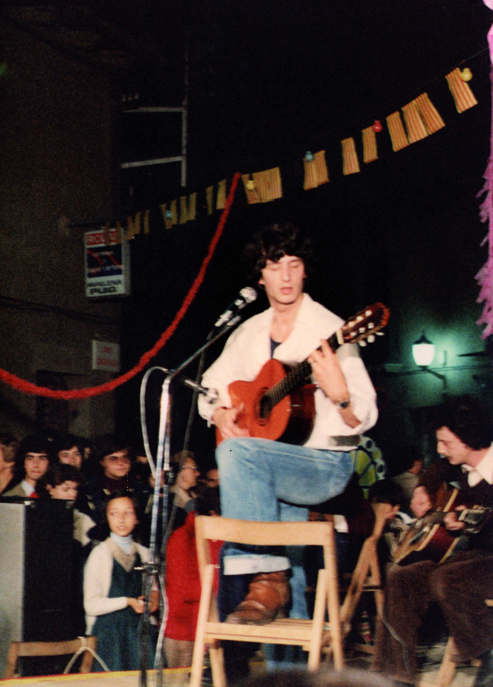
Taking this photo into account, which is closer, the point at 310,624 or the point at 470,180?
the point at 310,624

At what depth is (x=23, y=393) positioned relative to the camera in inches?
180

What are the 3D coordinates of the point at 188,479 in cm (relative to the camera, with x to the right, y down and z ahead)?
(-29, 68, 359)

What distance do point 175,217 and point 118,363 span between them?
88cm

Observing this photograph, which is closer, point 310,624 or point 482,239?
point 310,624

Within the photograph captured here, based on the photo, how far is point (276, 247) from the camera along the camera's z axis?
312cm

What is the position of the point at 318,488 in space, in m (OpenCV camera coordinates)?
(0.25, 0.51, 2.53)

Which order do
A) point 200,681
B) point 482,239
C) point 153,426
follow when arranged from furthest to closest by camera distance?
1. point 153,426
2. point 482,239
3. point 200,681

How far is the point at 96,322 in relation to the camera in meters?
4.12

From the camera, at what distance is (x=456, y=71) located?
2.84m

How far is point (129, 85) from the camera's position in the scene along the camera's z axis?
4316 millimetres

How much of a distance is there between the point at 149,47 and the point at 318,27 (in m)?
1.18

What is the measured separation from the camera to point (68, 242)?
4.25 metres

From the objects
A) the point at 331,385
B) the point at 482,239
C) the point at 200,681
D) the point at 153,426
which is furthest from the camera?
the point at 153,426

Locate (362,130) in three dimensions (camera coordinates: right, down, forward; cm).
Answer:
(52, -96, 324)

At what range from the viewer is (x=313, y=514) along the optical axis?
10.0 feet

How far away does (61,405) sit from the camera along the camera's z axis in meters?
4.40

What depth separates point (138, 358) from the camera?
3.98m

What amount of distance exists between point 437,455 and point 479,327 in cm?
56

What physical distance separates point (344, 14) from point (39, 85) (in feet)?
6.83

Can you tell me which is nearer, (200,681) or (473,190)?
(200,681)

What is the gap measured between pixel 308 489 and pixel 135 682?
989mm

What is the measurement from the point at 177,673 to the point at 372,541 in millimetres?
966
